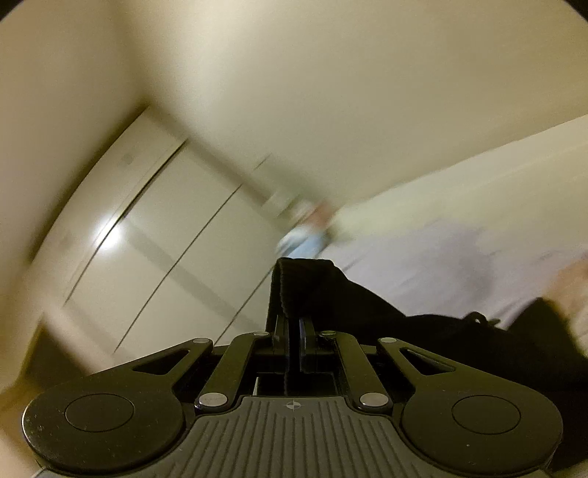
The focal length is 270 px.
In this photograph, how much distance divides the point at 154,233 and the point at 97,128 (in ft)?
3.348

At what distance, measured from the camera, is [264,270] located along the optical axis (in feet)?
6.778

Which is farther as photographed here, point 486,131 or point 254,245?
point 254,245

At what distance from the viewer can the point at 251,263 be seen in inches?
80.36

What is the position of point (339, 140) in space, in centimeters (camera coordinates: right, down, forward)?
(19.2, -43.2, 96.5)

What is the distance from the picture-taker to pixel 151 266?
187.3 centimetres

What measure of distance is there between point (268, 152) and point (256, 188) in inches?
23.95

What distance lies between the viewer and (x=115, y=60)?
1.236 metres

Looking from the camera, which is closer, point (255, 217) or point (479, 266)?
point (479, 266)

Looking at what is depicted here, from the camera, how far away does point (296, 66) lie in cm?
74.9

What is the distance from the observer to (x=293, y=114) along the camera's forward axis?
99.4cm

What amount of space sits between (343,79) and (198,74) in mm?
826

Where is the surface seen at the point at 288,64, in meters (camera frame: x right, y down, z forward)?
(-0.001, -0.638, 0.759)

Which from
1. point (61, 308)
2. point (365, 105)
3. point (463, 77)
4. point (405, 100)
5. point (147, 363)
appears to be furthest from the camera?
point (61, 308)

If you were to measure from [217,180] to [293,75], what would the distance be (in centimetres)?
134.3

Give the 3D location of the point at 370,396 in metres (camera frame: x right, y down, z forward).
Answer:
(0.020, 0.034, 0.057)

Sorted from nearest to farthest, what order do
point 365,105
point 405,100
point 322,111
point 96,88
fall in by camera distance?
point 405,100, point 365,105, point 322,111, point 96,88

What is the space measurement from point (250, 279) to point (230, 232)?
379 mm

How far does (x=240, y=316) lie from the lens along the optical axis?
2.020m

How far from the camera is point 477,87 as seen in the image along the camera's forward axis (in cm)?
41.4

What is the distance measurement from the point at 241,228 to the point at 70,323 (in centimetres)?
166.5

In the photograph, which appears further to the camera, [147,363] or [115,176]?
[115,176]

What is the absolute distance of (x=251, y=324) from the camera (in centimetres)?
205.2
